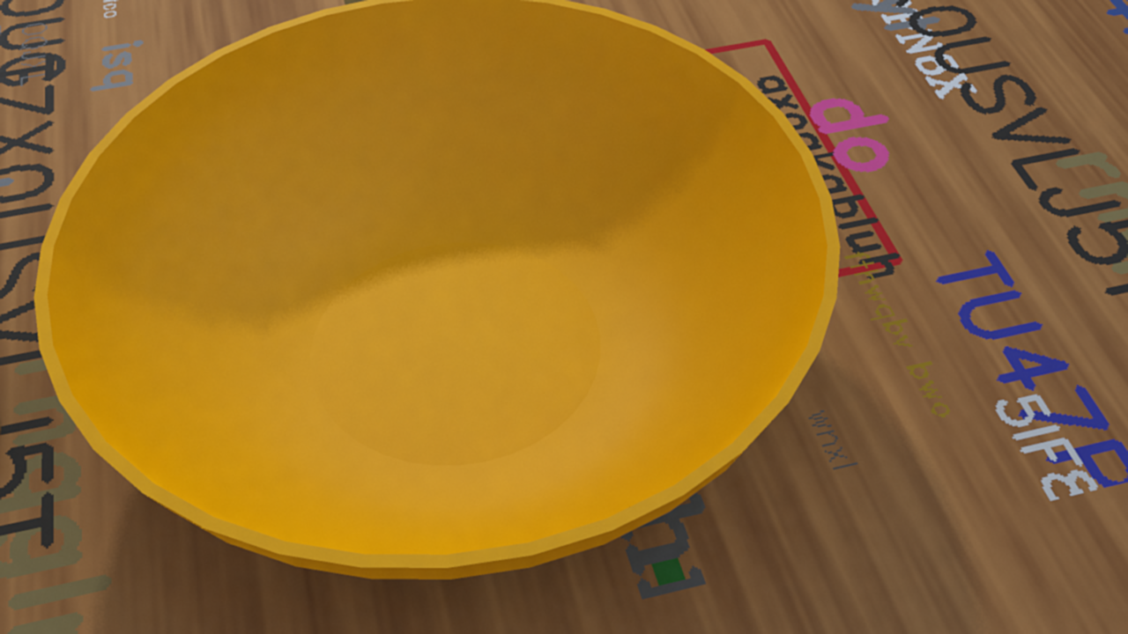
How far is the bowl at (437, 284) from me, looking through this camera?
Maybe 368 mm.
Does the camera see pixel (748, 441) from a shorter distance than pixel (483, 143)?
Yes
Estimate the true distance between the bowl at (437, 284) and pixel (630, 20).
94 mm or so.
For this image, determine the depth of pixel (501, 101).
I'd say 388 mm.
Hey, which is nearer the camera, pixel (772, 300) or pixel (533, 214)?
Pixel (772, 300) is the nearer one.
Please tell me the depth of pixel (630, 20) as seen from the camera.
Pixel (630, 20) sits about 370 mm away.
